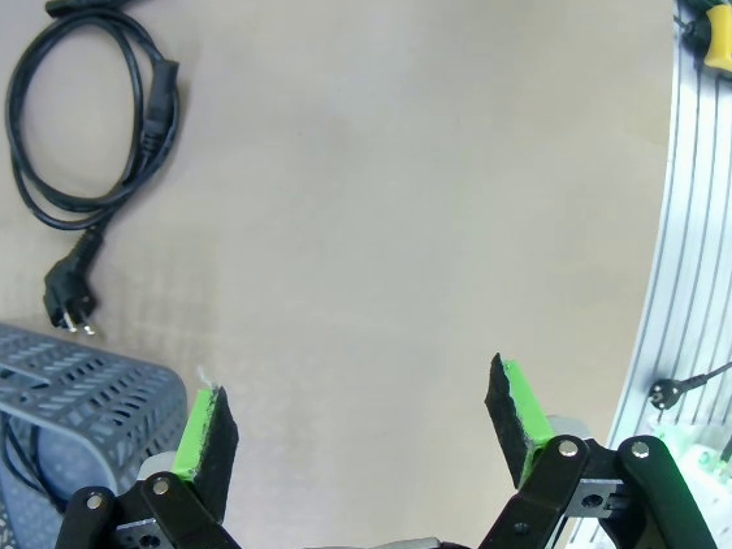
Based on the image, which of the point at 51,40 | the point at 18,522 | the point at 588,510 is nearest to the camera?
the point at 588,510

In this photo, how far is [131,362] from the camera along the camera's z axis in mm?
295

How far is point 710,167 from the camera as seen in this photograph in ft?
1.386

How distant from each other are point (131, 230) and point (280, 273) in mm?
108

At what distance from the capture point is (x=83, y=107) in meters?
0.279

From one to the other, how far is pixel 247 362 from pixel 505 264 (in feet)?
0.588

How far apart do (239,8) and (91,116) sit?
128 millimetres

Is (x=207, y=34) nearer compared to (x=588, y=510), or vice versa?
(x=588, y=510)

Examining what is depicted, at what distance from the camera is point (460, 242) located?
29.1cm

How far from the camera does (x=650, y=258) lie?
0.292 meters

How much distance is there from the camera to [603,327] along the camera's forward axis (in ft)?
0.978

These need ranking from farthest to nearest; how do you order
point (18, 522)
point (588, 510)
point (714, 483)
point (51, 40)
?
1. point (714, 483)
2. point (18, 522)
3. point (51, 40)
4. point (588, 510)

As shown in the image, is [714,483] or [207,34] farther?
[714,483]

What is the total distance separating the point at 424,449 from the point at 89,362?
9.28 inches

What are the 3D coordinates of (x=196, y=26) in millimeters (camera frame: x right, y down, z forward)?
(-114, -165, 272)

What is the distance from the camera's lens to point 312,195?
288mm

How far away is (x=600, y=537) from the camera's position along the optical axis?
1.553 ft

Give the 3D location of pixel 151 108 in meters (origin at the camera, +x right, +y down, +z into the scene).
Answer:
(-0.129, -0.099, 0.252)

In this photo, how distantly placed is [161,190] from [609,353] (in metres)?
0.326

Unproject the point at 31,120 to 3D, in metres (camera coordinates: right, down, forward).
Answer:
(-0.253, -0.115, 0.280)

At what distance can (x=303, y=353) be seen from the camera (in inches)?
11.84

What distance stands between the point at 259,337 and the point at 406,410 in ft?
0.356
